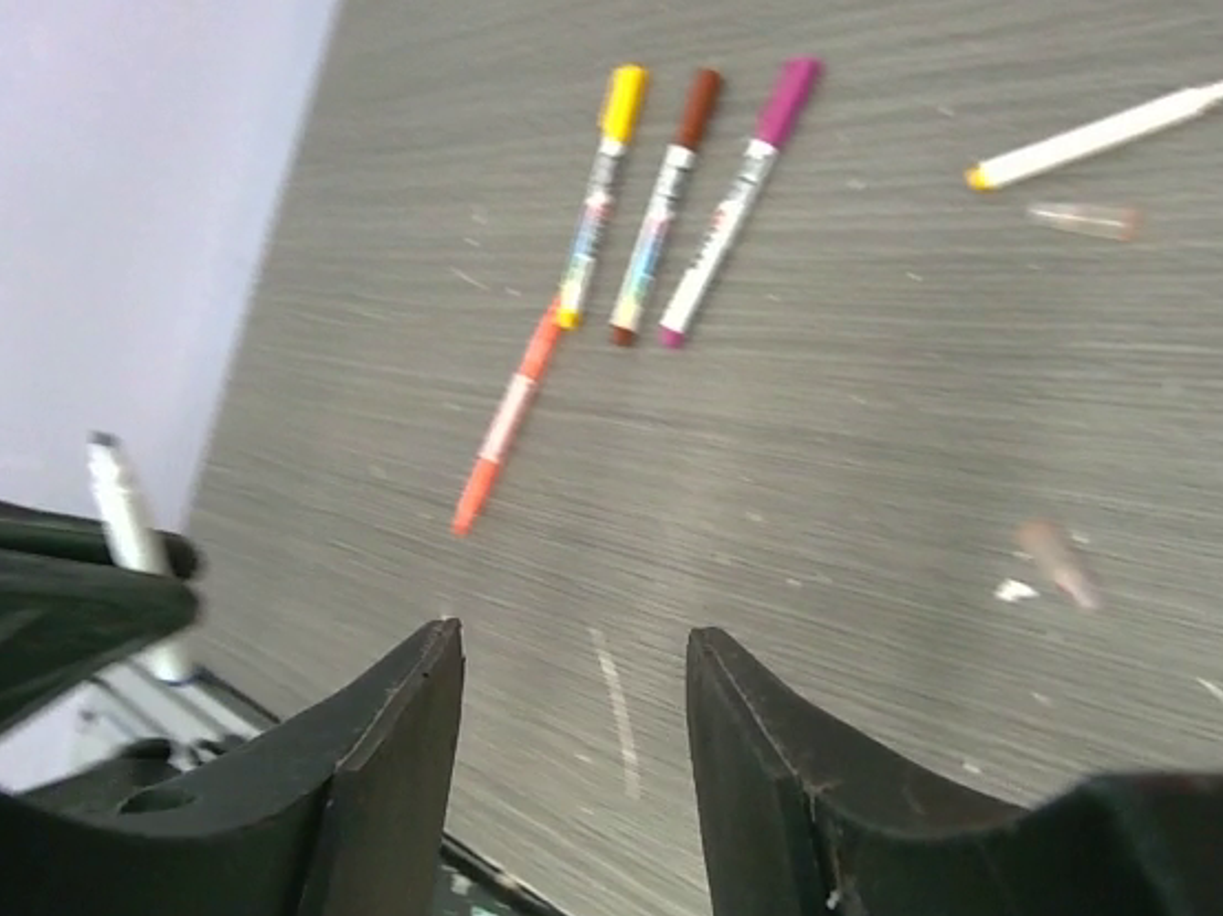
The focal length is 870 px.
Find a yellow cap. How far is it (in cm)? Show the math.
Position in the image: (628, 82)
Edges: (615, 139), (632, 66)
Span in the image = sqrt((632 - 615)^2 + (139 - 66)^2) = 75 px
True span: about 3.9 cm
Distance = focal length * true span / span in the image = 870 * 3.9 / 75 = 45.2 cm
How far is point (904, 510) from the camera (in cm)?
33.0
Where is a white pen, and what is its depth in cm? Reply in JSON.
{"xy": [1186, 104], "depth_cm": 29.0}
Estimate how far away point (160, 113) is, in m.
0.650
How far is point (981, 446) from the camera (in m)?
0.317
